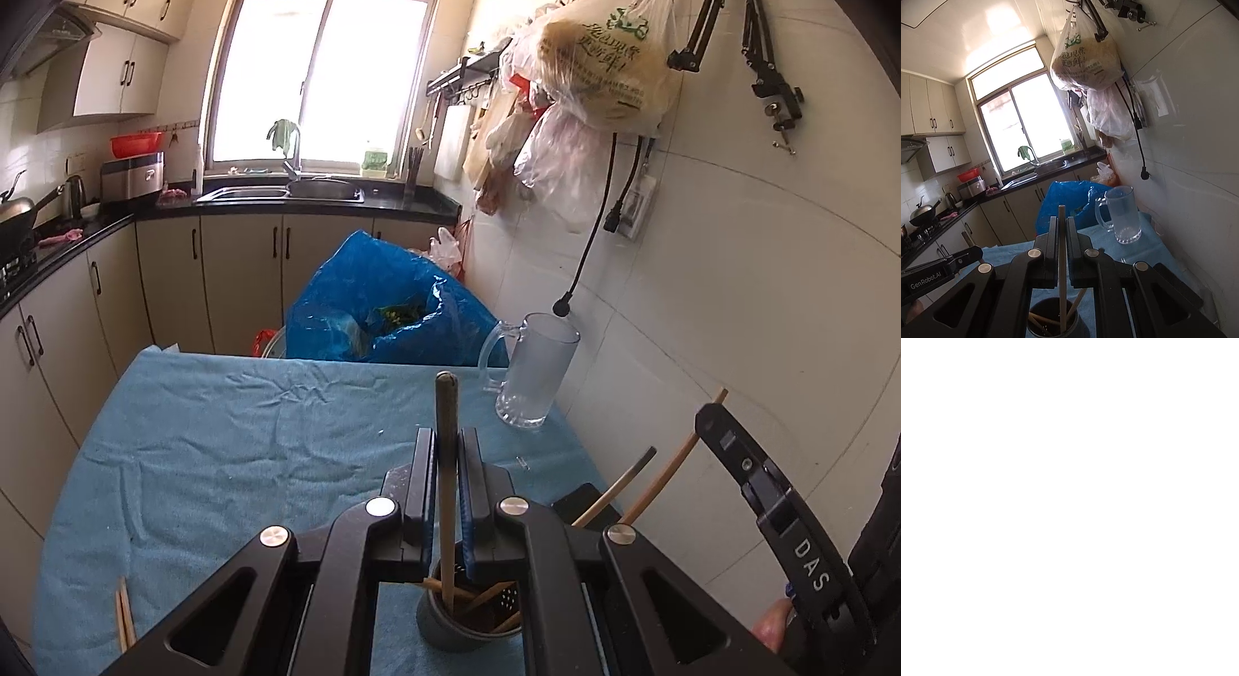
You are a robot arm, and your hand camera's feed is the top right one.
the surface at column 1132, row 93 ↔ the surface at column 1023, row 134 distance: 70.3 inches.
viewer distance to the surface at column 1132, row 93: 18.8 inches.
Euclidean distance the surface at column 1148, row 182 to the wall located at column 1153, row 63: 19.1 inches.
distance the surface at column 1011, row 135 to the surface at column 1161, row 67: 81.5 inches.
